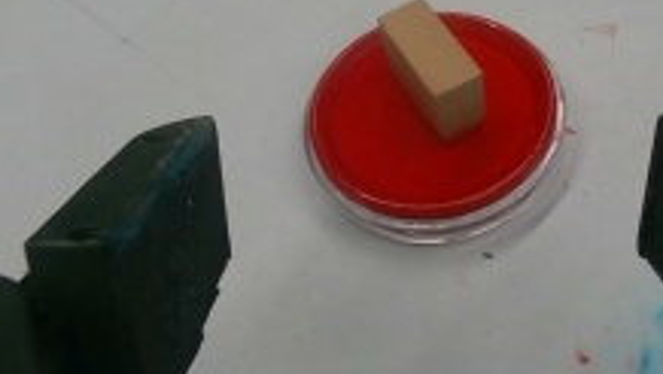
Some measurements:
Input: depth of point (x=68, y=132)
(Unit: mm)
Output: approx. 251 millimeters
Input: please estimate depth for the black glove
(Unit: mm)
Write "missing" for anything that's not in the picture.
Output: missing
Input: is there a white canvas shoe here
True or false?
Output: false
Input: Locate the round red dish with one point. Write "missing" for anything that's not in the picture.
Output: (x=396, y=165)
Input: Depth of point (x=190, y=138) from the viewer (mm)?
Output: approx. 102 millimeters
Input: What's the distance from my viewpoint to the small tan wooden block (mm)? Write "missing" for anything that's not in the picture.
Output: approx. 177 millimeters
